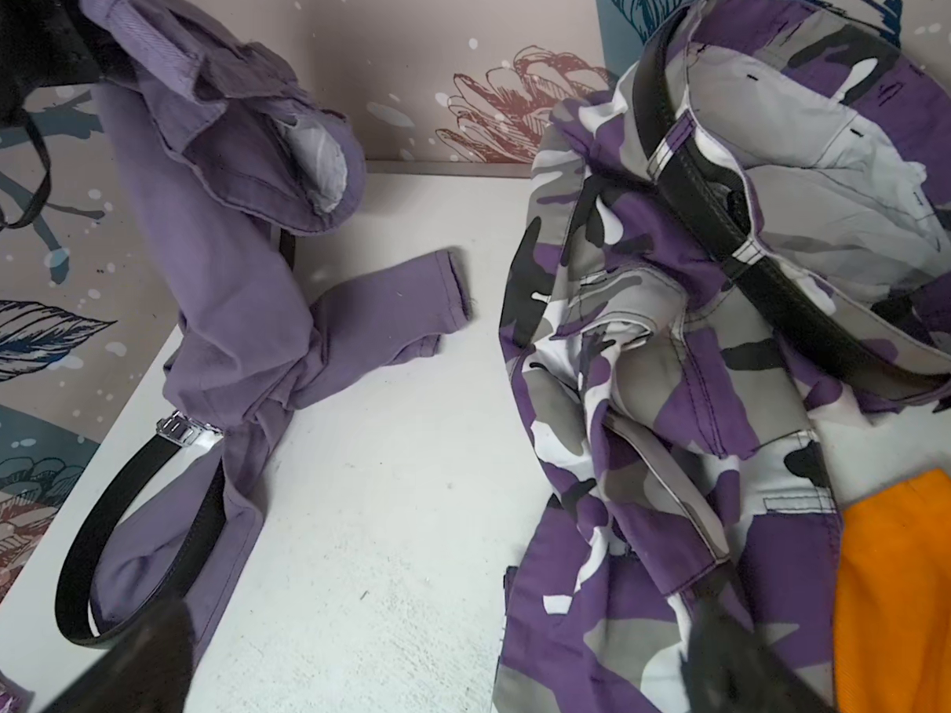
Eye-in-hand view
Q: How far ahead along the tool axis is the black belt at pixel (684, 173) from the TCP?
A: 271 mm.
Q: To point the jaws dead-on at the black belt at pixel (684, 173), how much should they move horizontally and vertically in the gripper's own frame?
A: Right 151 mm / up 21 mm.
